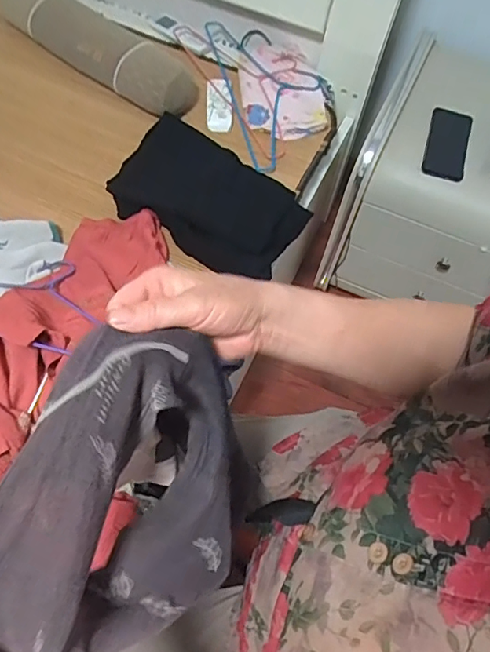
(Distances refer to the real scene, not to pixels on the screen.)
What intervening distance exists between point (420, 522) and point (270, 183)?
78.0 cm

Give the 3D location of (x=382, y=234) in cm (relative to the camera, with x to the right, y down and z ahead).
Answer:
(29.0, -19.2, 107.6)

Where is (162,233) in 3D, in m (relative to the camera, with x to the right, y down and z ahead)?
(-0.146, -0.162, 0.889)

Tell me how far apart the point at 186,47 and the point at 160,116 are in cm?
23.1

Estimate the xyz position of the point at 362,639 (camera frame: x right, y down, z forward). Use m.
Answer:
(0.066, 0.176, 0.271)

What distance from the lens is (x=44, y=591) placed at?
0.934ft

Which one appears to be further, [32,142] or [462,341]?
[32,142]

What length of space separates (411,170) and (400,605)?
851mm

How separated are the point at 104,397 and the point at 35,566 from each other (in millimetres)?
108

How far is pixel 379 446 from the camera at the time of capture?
13.53 inches

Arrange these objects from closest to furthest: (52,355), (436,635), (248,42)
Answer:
(436,635)
(52,355)
(248,42)

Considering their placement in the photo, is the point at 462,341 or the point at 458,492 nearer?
the point at 458,492

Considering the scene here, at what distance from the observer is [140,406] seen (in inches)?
12.94

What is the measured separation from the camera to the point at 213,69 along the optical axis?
1106 millimetres

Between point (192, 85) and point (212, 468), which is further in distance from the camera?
point (192, 85)

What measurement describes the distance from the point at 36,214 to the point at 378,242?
0.693 metres

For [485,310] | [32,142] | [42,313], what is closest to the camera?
[485,310]

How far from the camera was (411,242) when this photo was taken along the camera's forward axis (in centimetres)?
106.0

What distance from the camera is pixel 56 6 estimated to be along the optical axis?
1.058 meters

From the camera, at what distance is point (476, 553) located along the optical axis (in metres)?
0.253

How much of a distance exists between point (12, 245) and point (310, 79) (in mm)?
713

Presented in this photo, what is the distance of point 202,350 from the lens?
0.343 meters

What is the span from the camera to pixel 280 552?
420 mm
